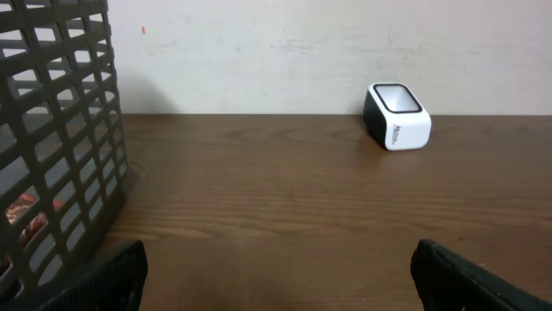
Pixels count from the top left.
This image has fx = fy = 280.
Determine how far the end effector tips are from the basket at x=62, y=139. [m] 0.205 meters
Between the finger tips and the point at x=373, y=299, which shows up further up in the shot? the finger tips
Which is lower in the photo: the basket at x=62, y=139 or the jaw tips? the jaw tips
